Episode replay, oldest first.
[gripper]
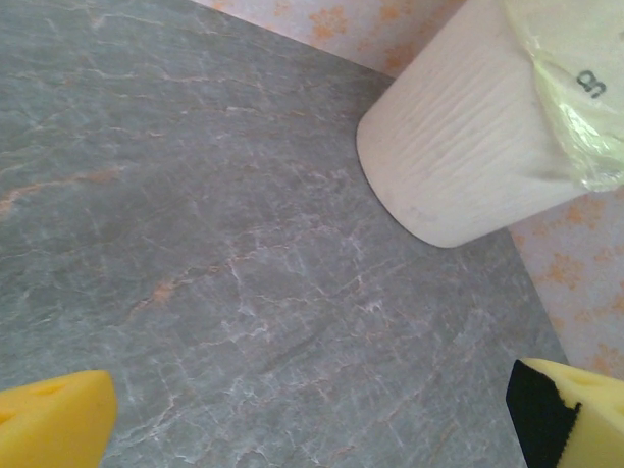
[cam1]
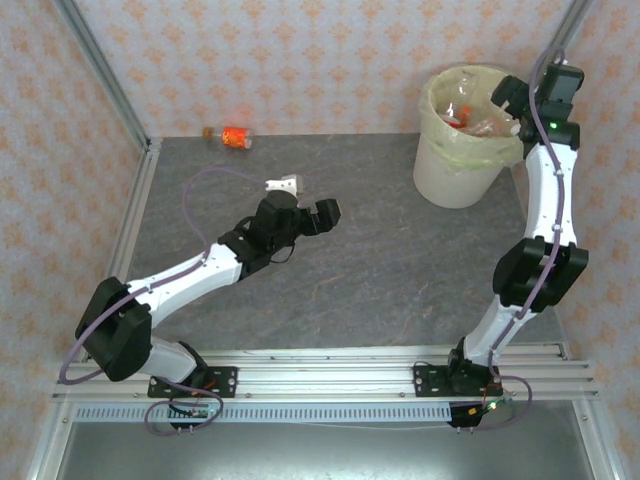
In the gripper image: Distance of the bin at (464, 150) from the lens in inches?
Approx. 15.3 inches.
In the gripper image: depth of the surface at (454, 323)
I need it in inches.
Approx. 18.1 inches.
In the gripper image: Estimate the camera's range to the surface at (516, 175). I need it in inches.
Approx. 15.0 inches.
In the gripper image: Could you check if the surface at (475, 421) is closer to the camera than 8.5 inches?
No.
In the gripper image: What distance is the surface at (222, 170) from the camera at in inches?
Approx. 14.4 inches.
